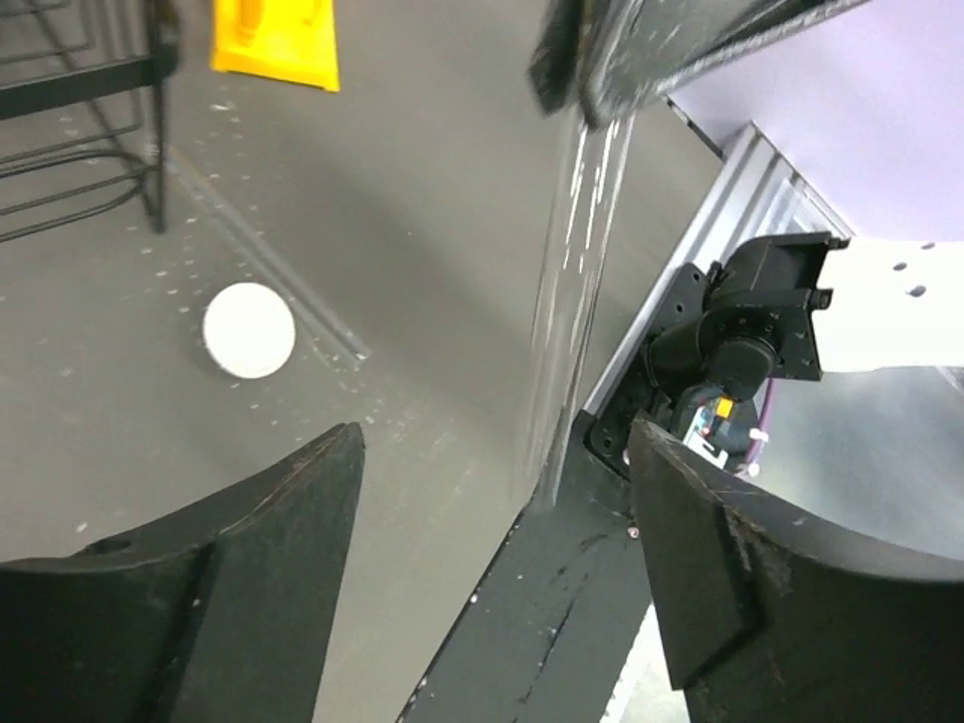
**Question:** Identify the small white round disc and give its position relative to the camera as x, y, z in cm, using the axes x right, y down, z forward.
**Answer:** (-13.4, -2.2, 32.8)

